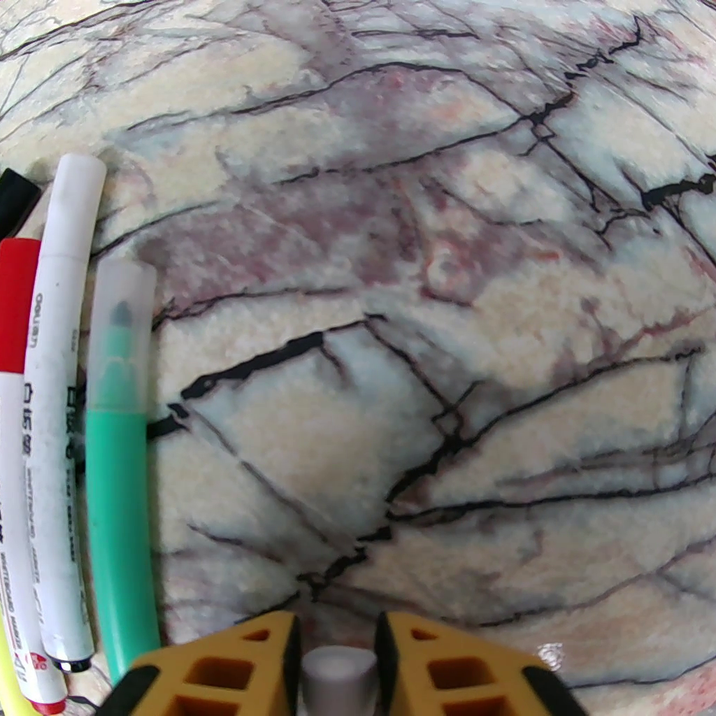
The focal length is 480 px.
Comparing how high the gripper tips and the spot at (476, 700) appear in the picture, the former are higher.
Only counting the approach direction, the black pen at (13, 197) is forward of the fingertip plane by 2.6 in.
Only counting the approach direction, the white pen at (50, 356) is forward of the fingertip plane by 1.2 in.
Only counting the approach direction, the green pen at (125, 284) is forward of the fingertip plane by 1.7 in.
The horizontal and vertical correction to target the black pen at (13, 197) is 4.2 in to the left and 3.1 in up.
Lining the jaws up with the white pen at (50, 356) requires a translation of 2.9 in to the left and 1.6 in up.
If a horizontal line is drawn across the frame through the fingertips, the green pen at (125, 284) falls above it.
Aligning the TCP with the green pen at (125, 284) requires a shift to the left.
